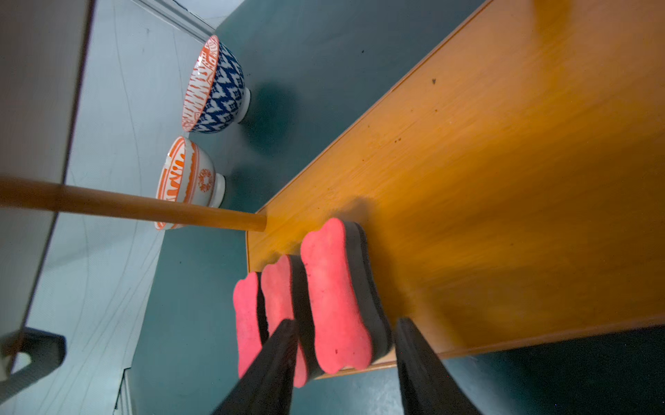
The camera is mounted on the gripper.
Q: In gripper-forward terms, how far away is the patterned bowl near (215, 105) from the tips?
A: 8.8 inches from the fingertips.
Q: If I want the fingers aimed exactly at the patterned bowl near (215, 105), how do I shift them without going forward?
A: It needs 5.8 inches to the left and 2.5 inches up.
